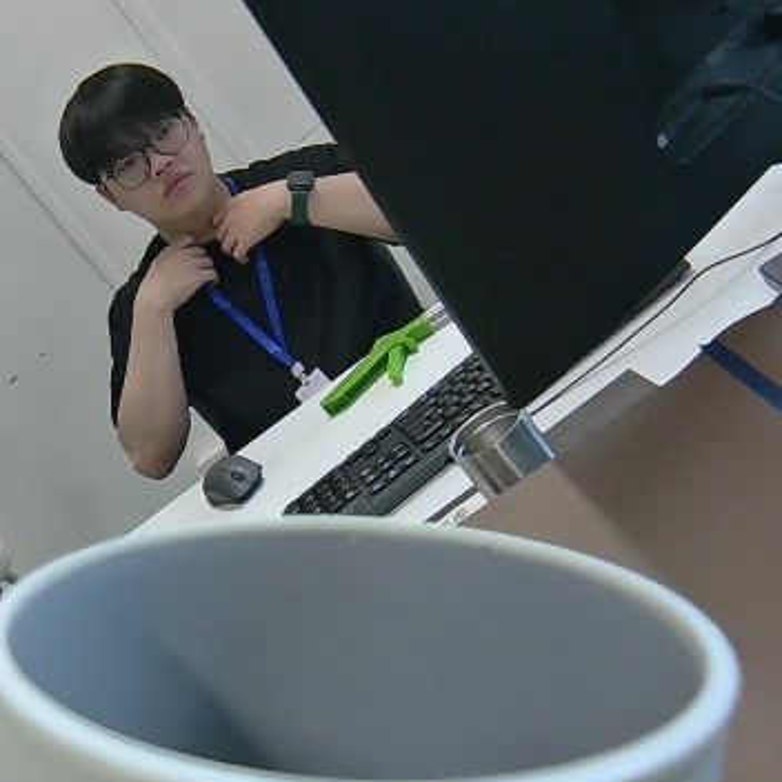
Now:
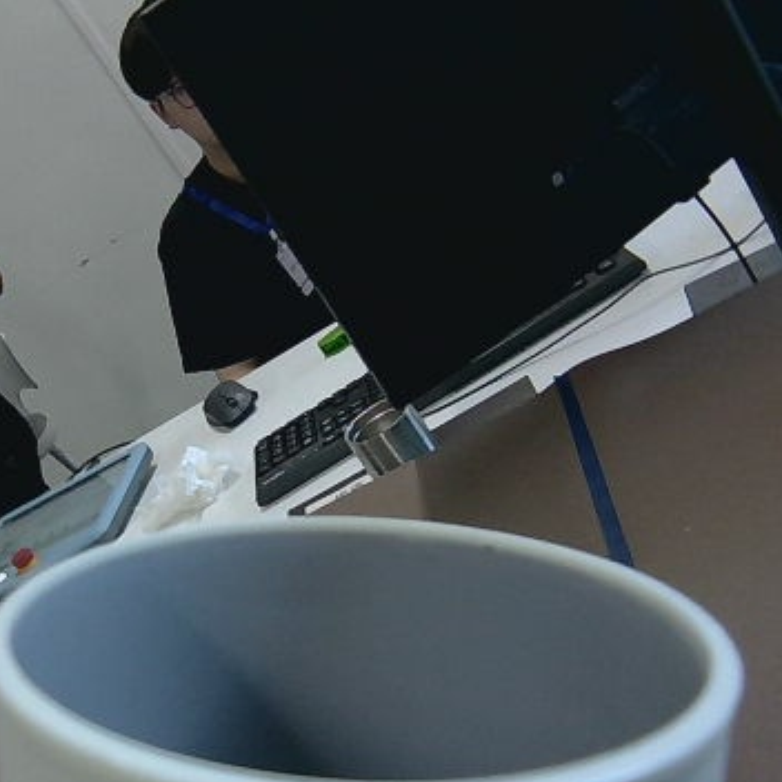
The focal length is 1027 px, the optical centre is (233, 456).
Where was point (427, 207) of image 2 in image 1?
[535, 179]
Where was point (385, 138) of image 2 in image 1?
[487, 105]
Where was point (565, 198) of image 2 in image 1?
[670, 163]
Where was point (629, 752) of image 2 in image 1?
on the gripper
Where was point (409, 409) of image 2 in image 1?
[524, 412]
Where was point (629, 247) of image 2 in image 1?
hidden
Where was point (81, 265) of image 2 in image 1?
[10, 382]
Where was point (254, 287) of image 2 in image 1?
[226, 366]
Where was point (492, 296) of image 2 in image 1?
[607, 274]
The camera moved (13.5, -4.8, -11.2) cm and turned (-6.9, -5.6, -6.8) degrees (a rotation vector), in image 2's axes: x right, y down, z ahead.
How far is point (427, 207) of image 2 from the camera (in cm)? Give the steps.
In image 1: (535, 179)
Lens distortion: small
With the camera's turn undone = (535, 179) rotated by (6.9, 5.6, 6.8) degrees = (704, 76)
Parallax in x = 704 - 427 = 277 px
Pixels from centre = 704 - 233 = 471 px
Depth = (focal length * move right - pixels from centre * move ahead) / parallax = (1027 * 13.5 - 471 * (-11.2)) / 277 = (13864.5 - (-5275.2)) / 277 = 19139.7 / 277 = 69.1 cm
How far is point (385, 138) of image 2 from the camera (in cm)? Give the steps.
In image 1: (487, 105)
Lens distortion: small
With the camera's turn undone = (487, 105) rotated by (6.9, 5.6, 6.8) degrees = (664, -12)
Parallax in x = 664 - 385 = 279 px
Pixels from centre = 664 - 233 = 431 px
Depth = (focal length * move right - pixels from centre * move ahead) / parallax = (1027 * 13.5 - 431 * (-11.2)) / 279 = (13864.5 - (-4827.2)) / 279 = 18691.7 / 279 = 67.0 cm
